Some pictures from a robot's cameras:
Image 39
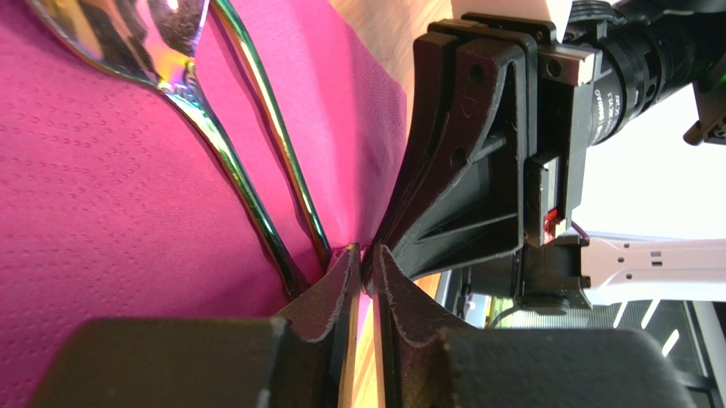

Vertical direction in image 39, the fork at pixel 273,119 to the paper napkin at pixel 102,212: down.
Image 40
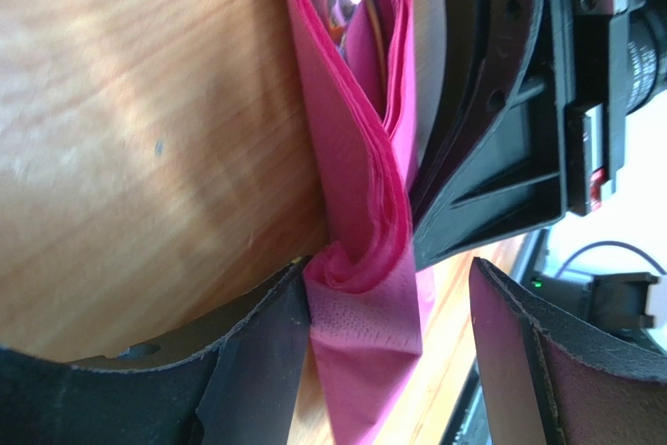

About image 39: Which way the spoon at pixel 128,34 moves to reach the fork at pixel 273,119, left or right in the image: right.
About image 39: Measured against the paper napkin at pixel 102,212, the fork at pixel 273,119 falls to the right in the image.
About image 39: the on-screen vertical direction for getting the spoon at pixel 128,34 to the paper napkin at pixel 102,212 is down
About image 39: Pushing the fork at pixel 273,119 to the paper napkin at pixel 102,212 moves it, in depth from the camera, closer
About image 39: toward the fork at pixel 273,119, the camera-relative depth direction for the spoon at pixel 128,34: farther
